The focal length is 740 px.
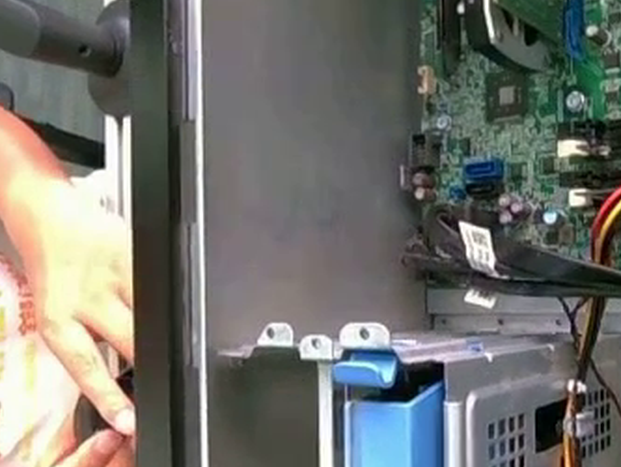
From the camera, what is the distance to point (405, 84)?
0.36m

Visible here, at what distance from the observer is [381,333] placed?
0.645 feet

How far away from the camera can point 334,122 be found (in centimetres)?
31.8

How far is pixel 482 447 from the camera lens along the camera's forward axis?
204 mm

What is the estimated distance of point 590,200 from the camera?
11.14 inches

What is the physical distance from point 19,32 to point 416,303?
0.33 m

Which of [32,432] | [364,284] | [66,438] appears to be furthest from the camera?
[32,432]

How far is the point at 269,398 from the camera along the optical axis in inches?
11.10

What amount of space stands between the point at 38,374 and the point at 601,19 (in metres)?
0.59

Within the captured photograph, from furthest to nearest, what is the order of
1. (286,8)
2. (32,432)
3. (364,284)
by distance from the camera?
(32,432), (364,284), (286,8)

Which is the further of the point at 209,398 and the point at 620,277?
the point at 209,398

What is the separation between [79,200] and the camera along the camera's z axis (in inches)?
21.71

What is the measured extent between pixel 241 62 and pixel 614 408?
198 mm

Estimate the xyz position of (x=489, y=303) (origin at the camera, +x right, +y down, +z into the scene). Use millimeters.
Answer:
(67, 26, 270)

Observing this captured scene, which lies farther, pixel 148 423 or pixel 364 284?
pixel 364 284

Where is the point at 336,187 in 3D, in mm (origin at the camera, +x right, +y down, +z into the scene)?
(12, -19, 317)

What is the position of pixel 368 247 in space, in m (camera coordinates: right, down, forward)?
(0.026, 0.006, 0.331)

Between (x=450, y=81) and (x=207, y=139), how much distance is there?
0.14 meters

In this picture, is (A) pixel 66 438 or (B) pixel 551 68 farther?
(A) pixel 66 438

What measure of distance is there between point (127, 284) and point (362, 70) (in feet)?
0.76

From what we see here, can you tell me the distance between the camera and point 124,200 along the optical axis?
0.56 meters

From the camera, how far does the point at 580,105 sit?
1.000 feet
